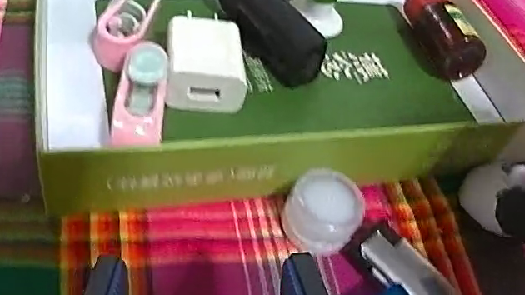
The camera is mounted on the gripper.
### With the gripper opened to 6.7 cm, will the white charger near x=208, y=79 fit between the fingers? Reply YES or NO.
YES.

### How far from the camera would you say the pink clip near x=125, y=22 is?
Roughly 23.1 cm from the viewpoint.

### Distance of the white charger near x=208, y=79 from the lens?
Roughly 20.4 cm.

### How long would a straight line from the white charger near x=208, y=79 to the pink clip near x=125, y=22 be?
Close to 5.5 cm.

